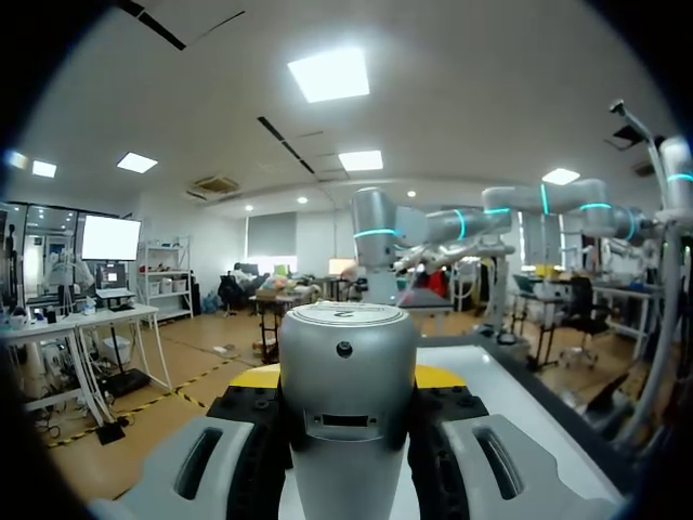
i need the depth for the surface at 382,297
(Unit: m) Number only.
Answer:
0.53
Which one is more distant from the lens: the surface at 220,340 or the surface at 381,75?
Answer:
surface at 220,340
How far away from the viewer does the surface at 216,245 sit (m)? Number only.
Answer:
4.88
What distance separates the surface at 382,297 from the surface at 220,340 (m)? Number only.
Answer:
3.13
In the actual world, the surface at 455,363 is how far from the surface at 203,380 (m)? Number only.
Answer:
2.14
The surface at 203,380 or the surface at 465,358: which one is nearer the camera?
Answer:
surface at 465,358
